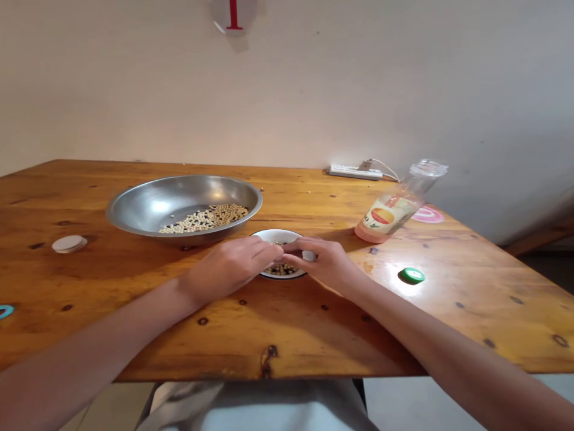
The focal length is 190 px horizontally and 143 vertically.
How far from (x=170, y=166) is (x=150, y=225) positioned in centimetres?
39.7

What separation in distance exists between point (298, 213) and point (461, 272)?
307 mm

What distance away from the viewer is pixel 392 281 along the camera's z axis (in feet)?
1.03

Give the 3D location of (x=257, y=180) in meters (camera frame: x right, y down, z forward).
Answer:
(-0.095, -0.147, 0.578)

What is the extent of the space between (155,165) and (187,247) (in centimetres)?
48.7

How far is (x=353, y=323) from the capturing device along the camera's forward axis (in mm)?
247

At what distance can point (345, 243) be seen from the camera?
0.38 m

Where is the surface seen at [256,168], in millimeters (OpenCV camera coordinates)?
(-111, -221, 660)

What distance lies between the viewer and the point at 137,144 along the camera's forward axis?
1.897 feet

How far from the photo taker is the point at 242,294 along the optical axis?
25.3 cm

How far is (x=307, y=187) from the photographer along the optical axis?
57.3 cm

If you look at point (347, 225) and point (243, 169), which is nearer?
point (347, 225)

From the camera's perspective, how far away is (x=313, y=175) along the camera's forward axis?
66.5 cm

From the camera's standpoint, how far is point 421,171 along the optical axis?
29.4 cm

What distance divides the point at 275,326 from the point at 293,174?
564 millimetres

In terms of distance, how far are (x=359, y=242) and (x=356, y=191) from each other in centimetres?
26.3

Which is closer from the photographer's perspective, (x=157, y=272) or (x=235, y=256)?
(x=235, y=256)

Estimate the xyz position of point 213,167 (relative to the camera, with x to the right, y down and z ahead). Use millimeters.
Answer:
(-260, -223, 626)

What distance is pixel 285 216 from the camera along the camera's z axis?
1.388 ft

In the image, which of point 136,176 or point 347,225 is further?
point 136,176

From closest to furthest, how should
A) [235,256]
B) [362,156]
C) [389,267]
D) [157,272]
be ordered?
[235,256] < [157,272] < [389,267] < [362,156]

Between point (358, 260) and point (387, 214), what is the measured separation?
113mm

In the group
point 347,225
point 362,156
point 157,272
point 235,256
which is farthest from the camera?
point 362,156
